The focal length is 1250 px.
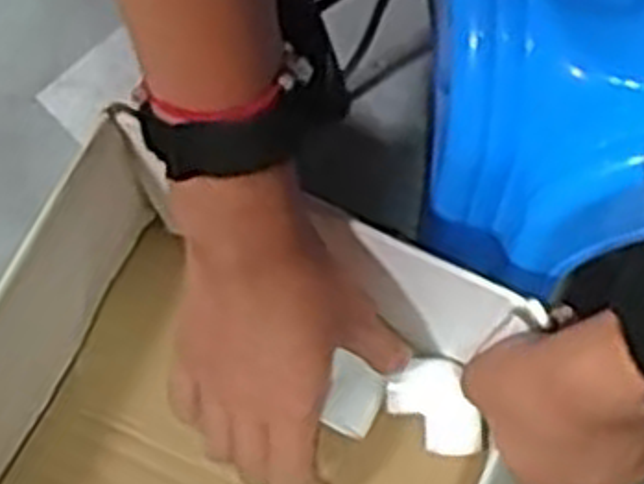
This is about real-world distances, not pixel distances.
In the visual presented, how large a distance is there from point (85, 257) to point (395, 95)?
0.657ft

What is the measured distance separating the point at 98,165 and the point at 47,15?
0.615 ft

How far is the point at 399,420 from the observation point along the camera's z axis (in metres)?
0.60

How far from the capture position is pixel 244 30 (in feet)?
1.38

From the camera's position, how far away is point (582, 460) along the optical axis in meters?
0.46

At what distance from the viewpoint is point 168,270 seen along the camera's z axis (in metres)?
0.63

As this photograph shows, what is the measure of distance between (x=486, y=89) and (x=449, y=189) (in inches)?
2.31

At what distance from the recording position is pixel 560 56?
494 mm

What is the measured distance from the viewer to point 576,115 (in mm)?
496

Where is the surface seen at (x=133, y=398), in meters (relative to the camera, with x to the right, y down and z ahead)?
(-0.093, 0.077, 0.615)

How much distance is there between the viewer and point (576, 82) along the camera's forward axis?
19.49 inches

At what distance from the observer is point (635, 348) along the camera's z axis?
1.275ft

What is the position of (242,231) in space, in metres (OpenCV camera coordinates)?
(-0.030, -0.004, 0.473)

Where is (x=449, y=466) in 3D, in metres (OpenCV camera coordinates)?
(0.060, 0.107, 0.595)

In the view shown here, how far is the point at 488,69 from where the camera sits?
0.50 m

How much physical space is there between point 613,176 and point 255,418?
178 millimetres
